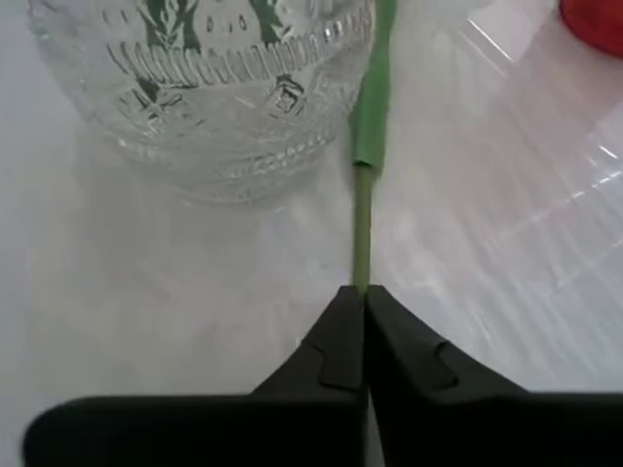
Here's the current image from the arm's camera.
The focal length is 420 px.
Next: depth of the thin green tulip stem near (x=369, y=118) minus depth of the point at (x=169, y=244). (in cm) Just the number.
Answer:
2.3
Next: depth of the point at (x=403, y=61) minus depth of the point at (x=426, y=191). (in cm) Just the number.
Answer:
2.0
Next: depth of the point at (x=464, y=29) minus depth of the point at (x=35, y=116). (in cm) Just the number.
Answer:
3.5
